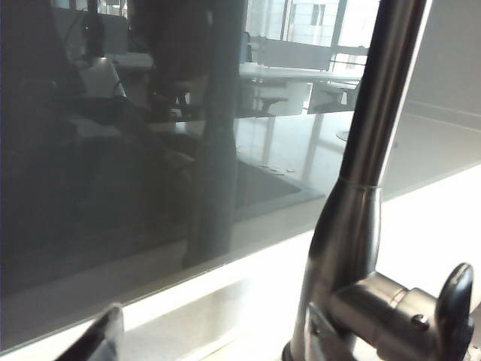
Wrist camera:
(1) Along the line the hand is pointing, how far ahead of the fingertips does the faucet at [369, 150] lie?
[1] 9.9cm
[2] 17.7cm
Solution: [1]
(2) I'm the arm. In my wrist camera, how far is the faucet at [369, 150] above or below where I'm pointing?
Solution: 0.7cm up
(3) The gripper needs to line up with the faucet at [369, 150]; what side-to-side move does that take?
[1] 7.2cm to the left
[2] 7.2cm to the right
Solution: [2]
